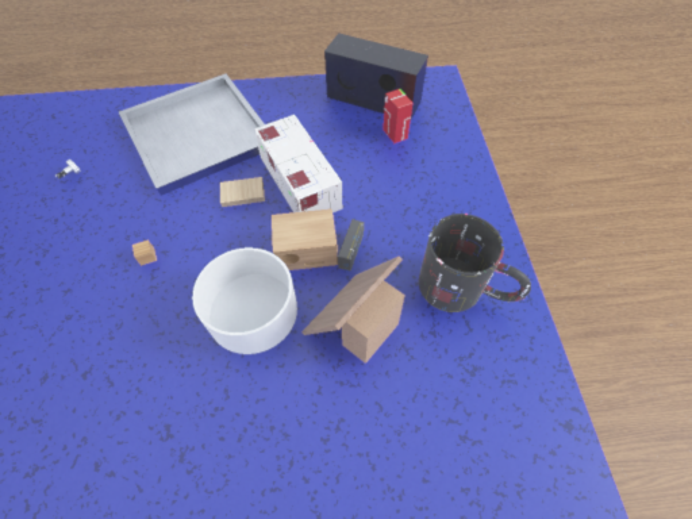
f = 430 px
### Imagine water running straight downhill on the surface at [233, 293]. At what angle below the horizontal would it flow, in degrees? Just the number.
0

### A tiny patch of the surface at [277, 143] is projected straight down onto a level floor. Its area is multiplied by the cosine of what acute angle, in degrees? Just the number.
0

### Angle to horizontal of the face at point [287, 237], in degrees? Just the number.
0

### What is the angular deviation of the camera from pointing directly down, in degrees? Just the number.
32

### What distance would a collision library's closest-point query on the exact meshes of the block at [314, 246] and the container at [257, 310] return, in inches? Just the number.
0.3

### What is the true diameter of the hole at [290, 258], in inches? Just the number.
0.8

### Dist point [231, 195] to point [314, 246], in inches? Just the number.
6.0

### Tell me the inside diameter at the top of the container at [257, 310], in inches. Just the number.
3.6

